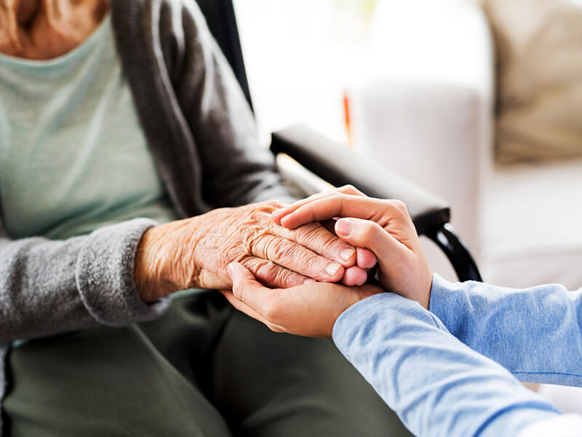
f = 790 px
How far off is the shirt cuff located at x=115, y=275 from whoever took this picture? 782mm
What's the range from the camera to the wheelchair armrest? 839mm
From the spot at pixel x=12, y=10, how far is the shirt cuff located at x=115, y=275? 353mm
